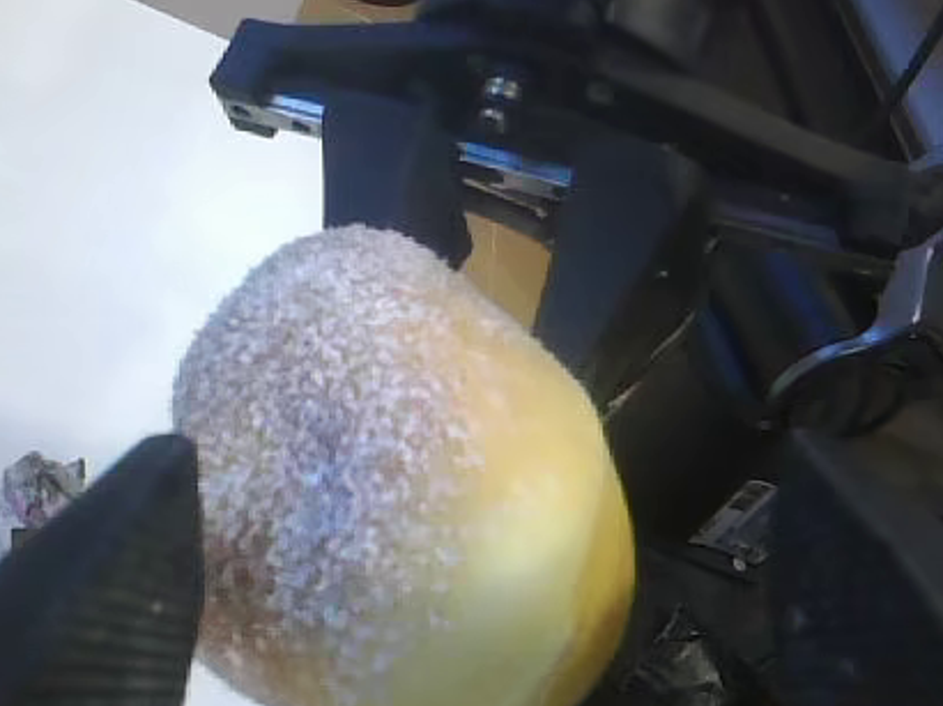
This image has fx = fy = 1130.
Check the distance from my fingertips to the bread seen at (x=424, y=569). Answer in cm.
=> 2.5
